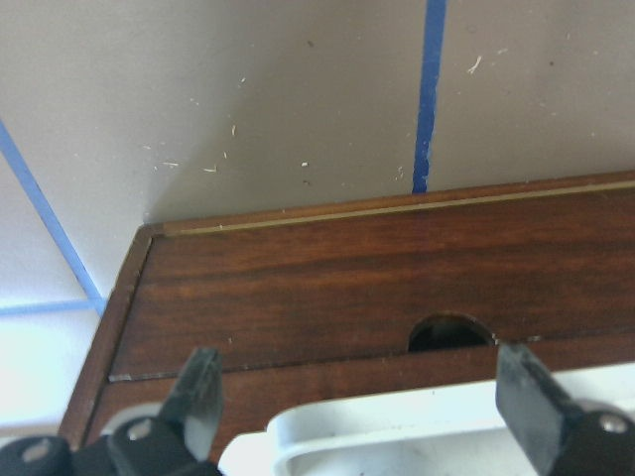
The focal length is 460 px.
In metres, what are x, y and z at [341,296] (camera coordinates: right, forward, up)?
(0.009, 0.243, -0.031)

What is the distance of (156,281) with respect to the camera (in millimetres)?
264

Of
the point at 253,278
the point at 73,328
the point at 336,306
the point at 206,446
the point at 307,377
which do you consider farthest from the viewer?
the point at 73,328

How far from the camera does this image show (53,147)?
266 mm

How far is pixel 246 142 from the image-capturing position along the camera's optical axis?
26.9 centimetres

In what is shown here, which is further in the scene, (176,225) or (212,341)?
(176,225)

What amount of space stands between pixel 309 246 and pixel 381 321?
68 millimetres

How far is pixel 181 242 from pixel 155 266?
0.074 feet

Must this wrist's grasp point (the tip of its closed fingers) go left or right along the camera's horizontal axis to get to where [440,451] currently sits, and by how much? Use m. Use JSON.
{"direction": "right", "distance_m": 0.031}

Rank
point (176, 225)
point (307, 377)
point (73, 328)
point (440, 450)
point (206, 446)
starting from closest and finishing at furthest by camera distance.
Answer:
point (206, 446) < point (440, 450) < point (307, 377) < point (176, 225) < point (73, 328)

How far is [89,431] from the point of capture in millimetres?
200

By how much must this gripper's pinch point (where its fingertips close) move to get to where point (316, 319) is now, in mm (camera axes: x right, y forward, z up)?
(-16, 73, -3)

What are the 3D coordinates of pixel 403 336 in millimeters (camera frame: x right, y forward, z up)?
(37, 220, -47)

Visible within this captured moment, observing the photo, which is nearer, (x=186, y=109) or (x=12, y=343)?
(x=186, y=109)

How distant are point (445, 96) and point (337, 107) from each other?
60mm

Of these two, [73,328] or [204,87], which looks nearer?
[204,87]

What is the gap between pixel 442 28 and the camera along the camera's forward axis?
232 millimetres

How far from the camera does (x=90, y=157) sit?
0.27 meters

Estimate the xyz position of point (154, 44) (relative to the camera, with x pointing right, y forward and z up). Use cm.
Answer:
(-8.5, 23.1, 9.6)

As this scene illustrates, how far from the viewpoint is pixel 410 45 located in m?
0.24

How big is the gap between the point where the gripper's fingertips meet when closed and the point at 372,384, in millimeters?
53

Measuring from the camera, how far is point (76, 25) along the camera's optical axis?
224mm

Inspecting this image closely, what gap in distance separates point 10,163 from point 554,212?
322 mm

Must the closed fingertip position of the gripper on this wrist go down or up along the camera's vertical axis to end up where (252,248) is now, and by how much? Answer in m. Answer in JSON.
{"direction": "up", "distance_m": 0.032}

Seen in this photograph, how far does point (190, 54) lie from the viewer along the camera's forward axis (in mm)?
235

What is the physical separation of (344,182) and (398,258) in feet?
0.20

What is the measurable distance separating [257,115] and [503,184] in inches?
6.27
